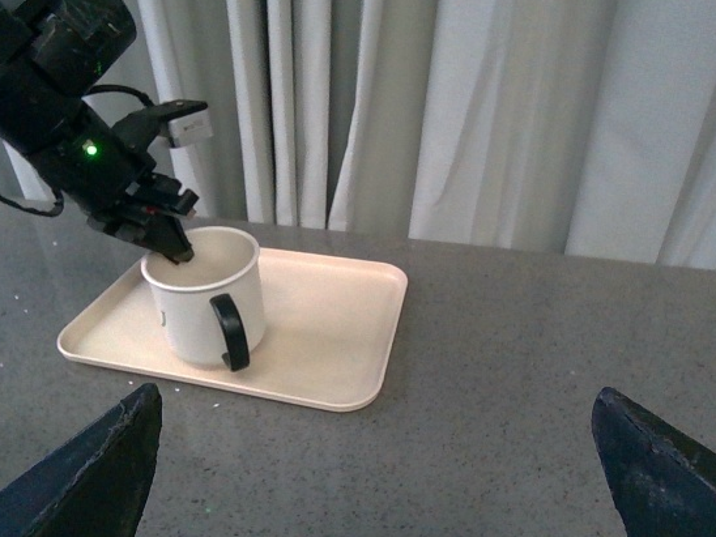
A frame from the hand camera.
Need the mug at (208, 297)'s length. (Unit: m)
About 0.12 m, I think.
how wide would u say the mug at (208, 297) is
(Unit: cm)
It's about 9 cm across.
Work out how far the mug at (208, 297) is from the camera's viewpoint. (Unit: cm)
It's about 40 cm away.
